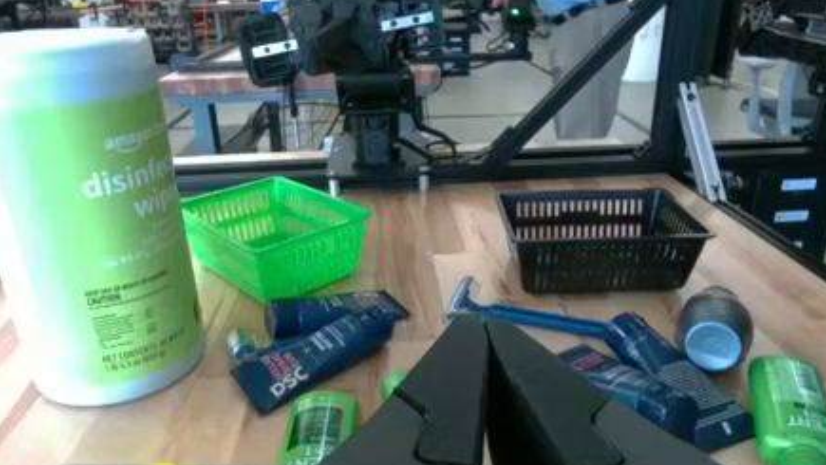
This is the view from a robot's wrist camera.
**Figure out whether the green bottle at (798,441) lies left or right of the hand.**
right

**from the fingertips, is the green basket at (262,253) under 20 cm away**
nope

**If I want the jaws centered on the green bottle at (798,441) vertically in the wrist view, how far up or down do I go in cm?**
down: 14.2 cm

**how far do I still have to push forward to be even with the green bottle at (798,441)
Answer in cm.**
approximately 16.2 cm

